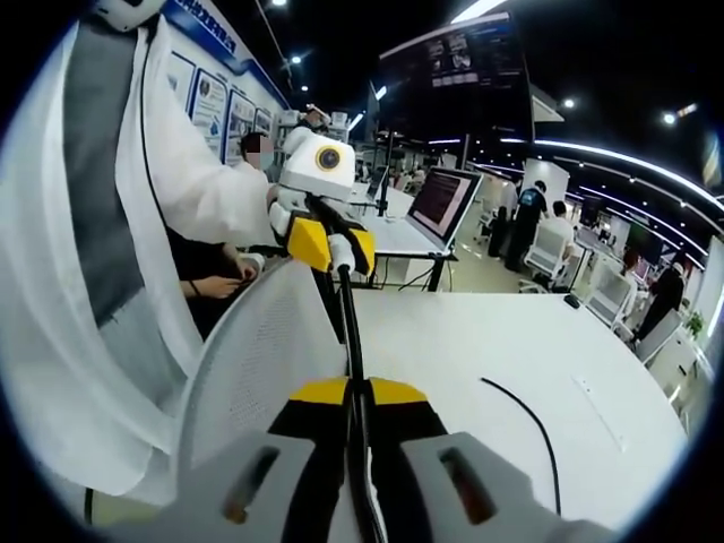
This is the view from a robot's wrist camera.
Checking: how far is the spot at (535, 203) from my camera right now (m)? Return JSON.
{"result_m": 2.59}
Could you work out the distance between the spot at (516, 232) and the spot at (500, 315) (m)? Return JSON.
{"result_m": 3.00}
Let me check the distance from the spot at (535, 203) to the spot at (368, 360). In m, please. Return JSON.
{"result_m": 3.43}
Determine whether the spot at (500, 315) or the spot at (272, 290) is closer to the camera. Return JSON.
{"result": "spot at (272, 290)"}
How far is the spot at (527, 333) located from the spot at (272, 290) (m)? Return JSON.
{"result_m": 0.70}
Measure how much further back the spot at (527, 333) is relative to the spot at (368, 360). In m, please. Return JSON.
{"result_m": 0.13}
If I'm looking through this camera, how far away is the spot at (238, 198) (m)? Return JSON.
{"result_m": 0.28}
